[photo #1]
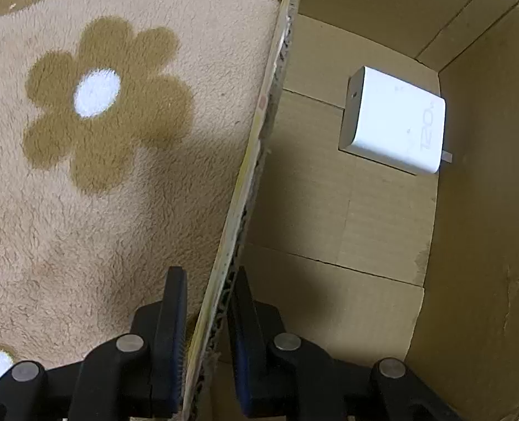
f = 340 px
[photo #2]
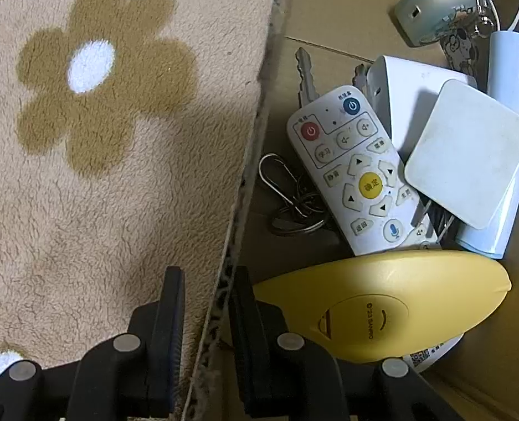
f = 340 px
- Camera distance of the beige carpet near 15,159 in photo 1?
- 17.0 cm
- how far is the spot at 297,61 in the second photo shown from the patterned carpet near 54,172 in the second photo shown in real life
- 14.4 cm
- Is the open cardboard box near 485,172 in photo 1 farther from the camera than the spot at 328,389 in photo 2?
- Yes
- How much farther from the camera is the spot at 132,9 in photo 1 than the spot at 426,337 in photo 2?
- 6.0 cm
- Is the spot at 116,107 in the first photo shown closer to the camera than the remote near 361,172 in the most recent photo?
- No
